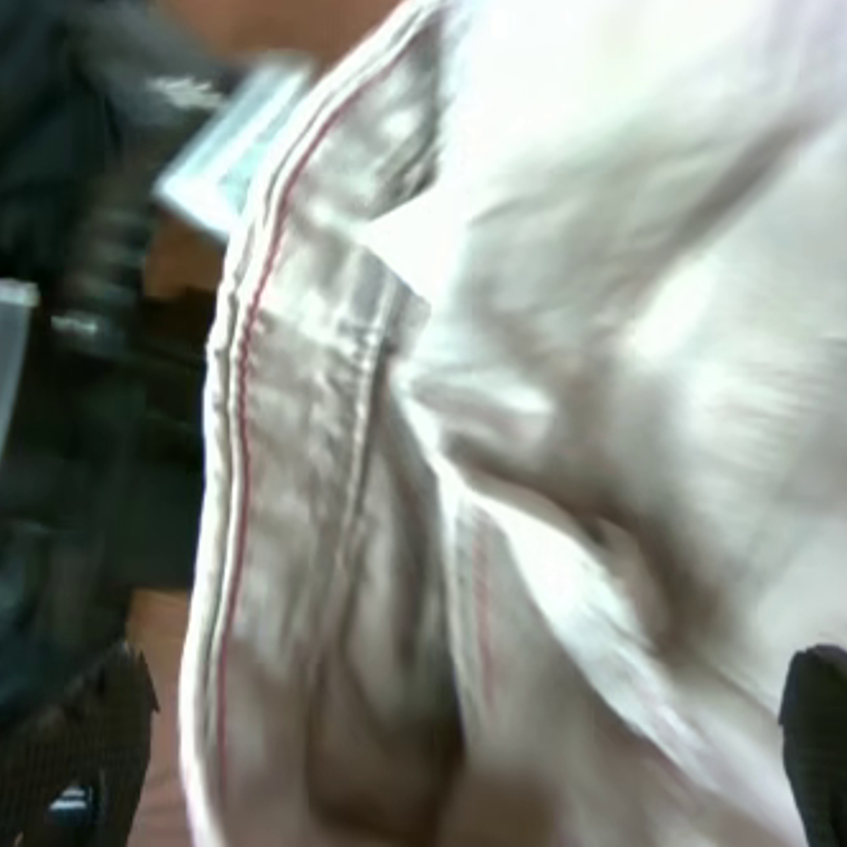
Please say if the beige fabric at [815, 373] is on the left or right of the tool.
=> Right for the beige fabric at [815, 373].
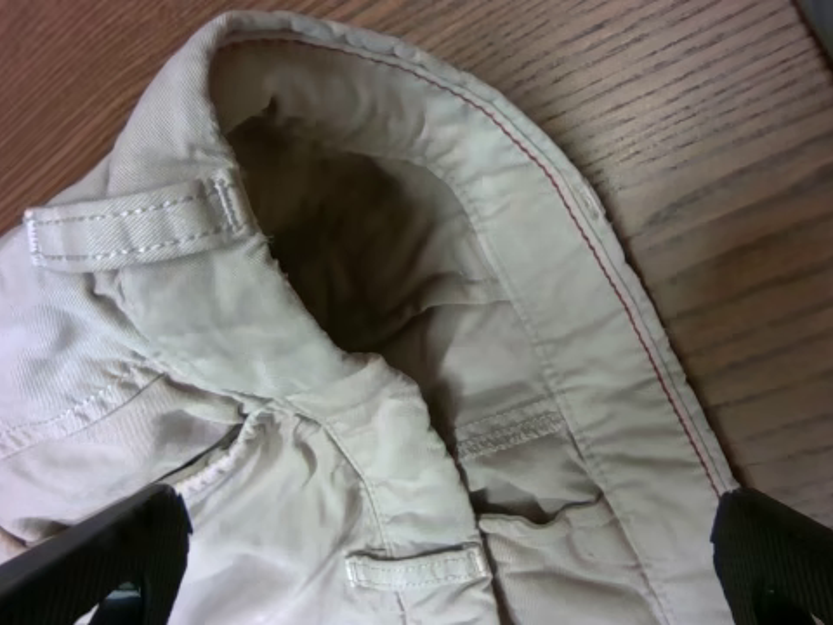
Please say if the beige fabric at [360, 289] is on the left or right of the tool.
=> Left for the beige fabric at [360, 289].
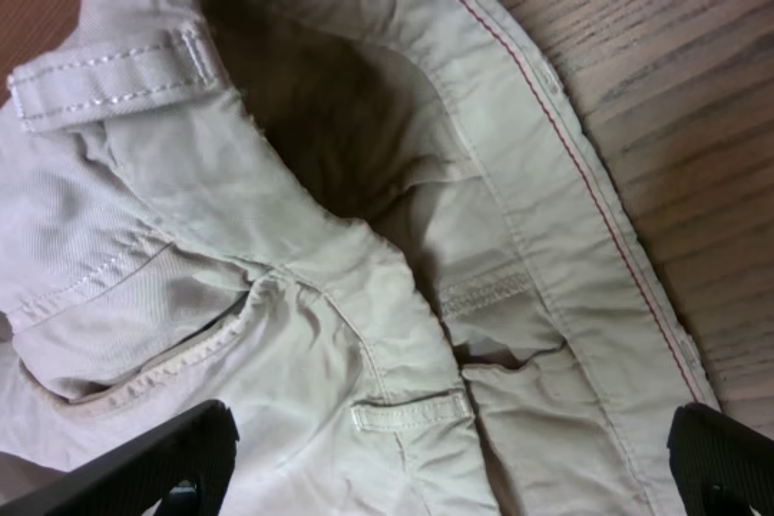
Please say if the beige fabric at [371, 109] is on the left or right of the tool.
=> Left for the beige fabric at [371, 109].
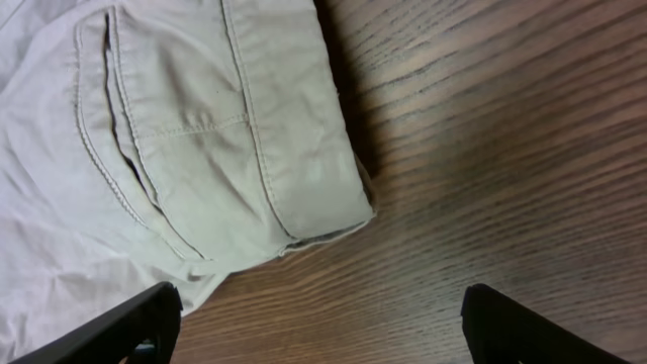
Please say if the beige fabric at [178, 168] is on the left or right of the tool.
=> Left for the beige fabric at [178, 168].
